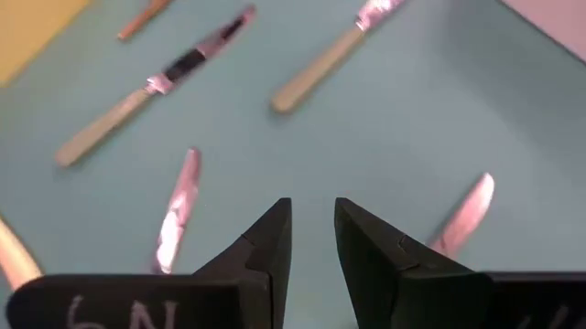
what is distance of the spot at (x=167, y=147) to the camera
25.2 cm
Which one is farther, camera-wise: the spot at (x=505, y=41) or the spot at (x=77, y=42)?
the spot at (x=77, y=42)
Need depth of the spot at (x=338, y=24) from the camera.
25.3 cm
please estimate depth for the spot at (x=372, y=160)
22.5 cm
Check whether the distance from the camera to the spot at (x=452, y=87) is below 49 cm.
yes
